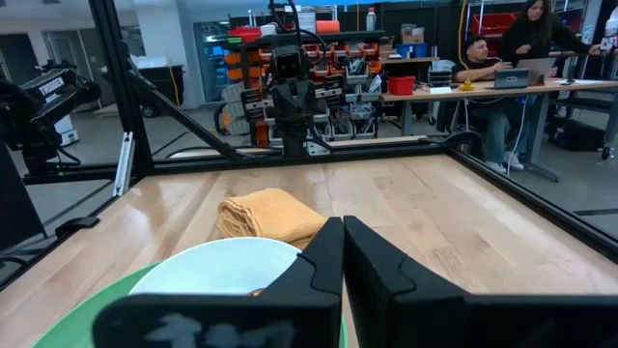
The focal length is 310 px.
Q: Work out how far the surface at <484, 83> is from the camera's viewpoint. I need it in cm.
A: Roughly 255.8 cm.
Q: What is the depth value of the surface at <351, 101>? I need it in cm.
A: Roughly 222.4 cm.
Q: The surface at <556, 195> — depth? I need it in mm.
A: Roughly 2277 mm.
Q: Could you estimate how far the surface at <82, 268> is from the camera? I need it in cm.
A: Roughly 40.2 cm.
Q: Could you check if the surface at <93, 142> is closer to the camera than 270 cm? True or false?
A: False.
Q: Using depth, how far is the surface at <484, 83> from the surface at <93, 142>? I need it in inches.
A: Roughly 169.3 in.
